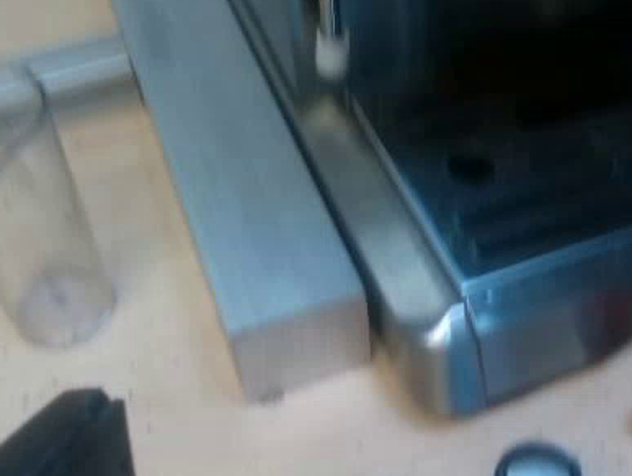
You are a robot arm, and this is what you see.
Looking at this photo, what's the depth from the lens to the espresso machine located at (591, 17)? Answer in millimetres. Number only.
423
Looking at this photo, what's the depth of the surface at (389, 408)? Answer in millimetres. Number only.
377
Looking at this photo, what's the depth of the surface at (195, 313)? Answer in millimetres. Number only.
414
